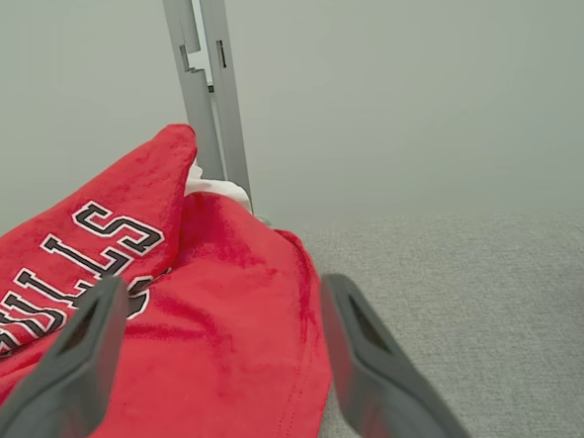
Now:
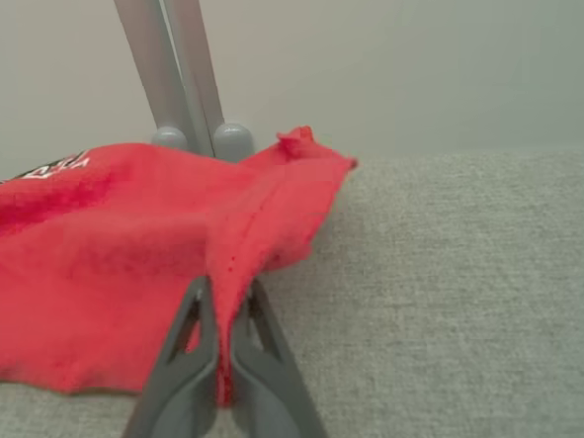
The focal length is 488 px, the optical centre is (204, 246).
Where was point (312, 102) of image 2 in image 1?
[321, 196]
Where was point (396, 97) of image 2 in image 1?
[375, 194]
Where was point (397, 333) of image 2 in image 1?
[352, 250]
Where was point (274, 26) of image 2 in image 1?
[298, 149]
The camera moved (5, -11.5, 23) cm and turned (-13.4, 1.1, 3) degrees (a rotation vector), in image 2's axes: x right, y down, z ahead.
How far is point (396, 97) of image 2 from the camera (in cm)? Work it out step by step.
Same point in image 1: (375, 194)
Lens distortion: small
With the camera's turn undone = (375, 194) rotated by (13.4, -1.1, -3) degrees = (368, 65)
Parallax in y = 65 - 97 = -32 px
Pixels from centre = 65 - 246 = -181 px
Depth = (focal length × move down - pixels from centre × move ahead) / parallax = (488 × (-11.5) - (-181) × 23) / (-32) = (-5612 - (-4163)) / (-32) = -1449 / (-32) = 45.3 cm
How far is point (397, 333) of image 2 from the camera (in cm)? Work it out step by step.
Same point in image 1: (352, 250)
Lens distortion: small
With the camera's turn undone = (352, 250) rotated by (13.4, -1.1, -3) degrees = (343, 127)
Parallax in y = 127 - 333 = -206 px
Pixels from centre = 127 - 246 = -119 px
Depth = (focal length × move down - pixels from centre × move ahead) / parallax = (488 × (-11.5) - (-119) × 23) / (-206) = (-5612 - (-2737)) / (-206) = -2875 / (-206) = 14.0 cm
